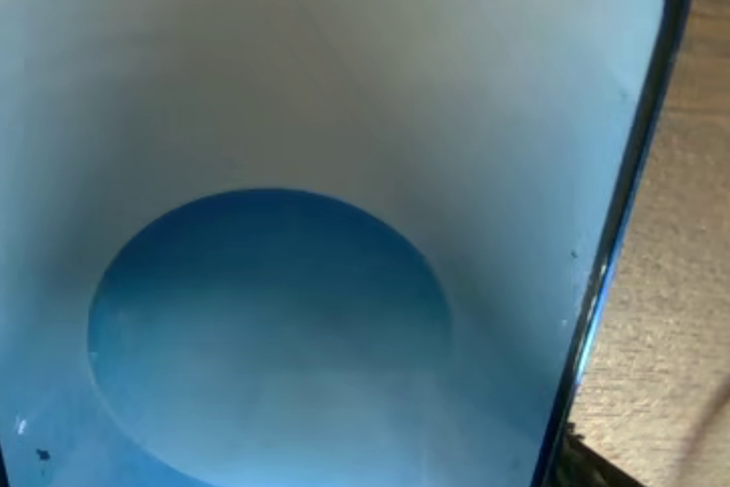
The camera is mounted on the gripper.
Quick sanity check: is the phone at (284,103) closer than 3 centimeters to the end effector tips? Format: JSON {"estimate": false}
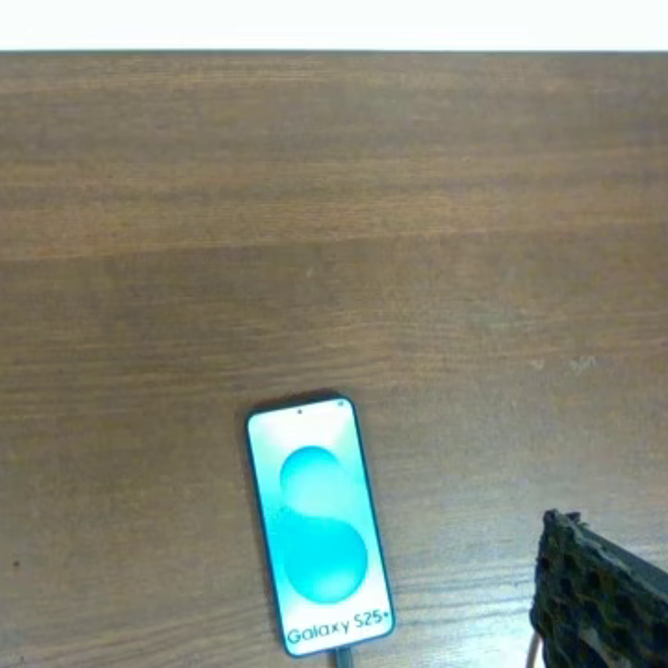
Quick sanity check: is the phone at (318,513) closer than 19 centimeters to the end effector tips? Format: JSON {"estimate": false}
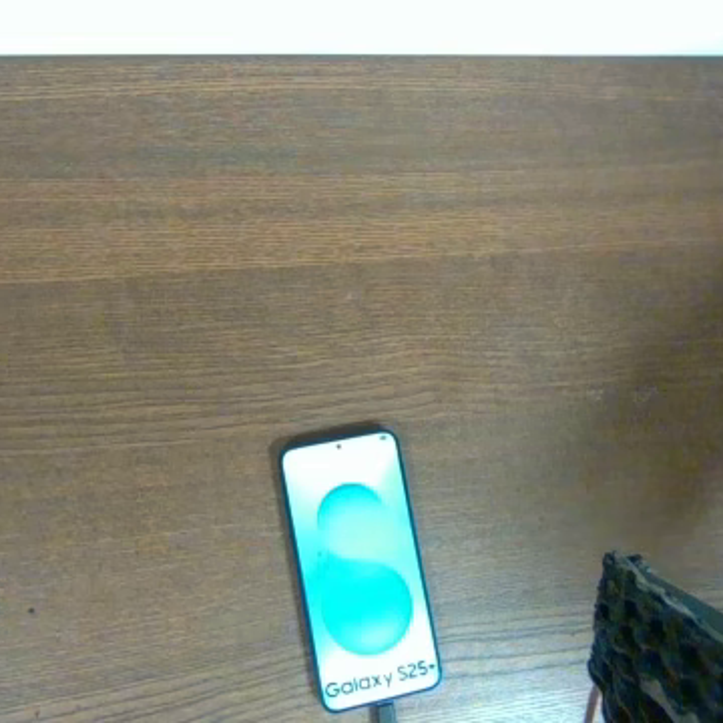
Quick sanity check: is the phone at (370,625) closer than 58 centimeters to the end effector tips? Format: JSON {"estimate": true}
